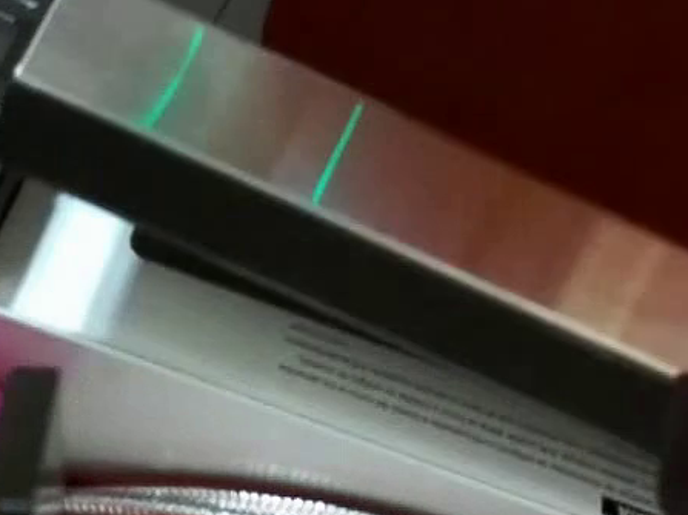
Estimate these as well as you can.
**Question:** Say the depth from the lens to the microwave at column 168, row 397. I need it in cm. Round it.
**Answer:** 30 cm

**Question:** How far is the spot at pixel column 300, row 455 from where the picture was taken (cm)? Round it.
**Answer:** 31 cm

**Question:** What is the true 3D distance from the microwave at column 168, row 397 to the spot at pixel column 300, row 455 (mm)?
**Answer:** 40 mm

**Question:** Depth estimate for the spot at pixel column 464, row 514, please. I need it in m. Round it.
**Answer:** 0.32 m

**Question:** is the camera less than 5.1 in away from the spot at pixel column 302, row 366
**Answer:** No

